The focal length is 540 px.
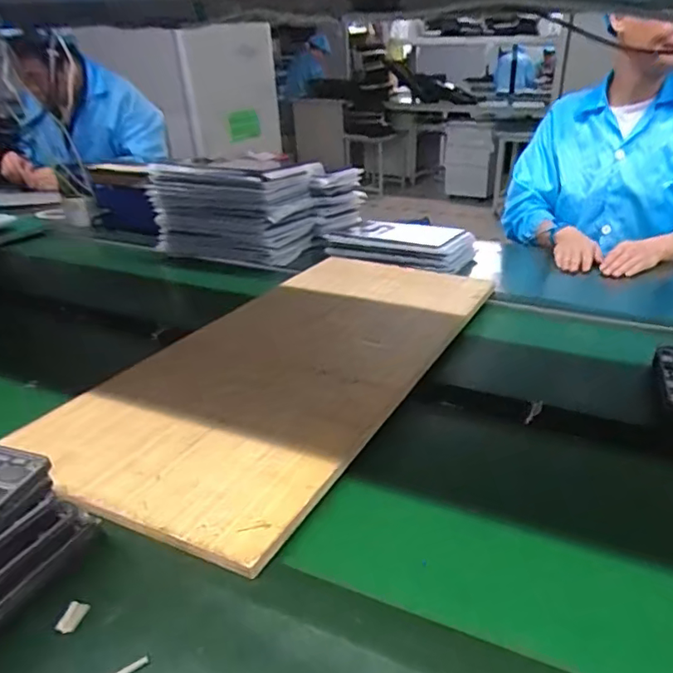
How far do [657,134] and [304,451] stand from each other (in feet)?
3.597

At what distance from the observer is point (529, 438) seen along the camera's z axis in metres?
0.590

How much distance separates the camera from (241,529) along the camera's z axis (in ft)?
1.497

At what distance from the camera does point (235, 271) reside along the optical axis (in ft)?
3.865

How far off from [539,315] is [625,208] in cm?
53.1

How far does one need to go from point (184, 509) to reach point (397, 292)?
1.834 feet

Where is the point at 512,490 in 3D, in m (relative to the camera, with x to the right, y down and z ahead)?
(0.188, 0.165, 0.547)

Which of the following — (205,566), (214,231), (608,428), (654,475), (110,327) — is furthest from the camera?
(214,231)

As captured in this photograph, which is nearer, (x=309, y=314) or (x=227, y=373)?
(x=227, y=373)

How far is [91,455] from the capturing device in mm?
568

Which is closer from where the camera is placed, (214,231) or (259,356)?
(259,356)

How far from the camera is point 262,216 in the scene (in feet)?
3.594

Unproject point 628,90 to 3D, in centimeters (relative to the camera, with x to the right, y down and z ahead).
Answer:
(64.3, -53.1, 120.3)

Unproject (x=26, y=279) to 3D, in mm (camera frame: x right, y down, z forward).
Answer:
(-629, -107, 1209)

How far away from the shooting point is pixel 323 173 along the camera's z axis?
122.4 centimetres

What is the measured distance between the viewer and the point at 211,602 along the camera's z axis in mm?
406

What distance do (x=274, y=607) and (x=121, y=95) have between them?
6.133ft

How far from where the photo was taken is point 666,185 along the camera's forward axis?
1181 millimetres

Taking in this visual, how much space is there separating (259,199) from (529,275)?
0.622 meters

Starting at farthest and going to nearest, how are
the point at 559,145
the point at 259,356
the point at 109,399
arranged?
the point at 559,145 > the point at 259,356 > the point at 109,399

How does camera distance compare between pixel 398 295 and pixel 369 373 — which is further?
pixel 398 295

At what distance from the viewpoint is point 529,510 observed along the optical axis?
525 millimetres

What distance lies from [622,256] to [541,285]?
0.216 m
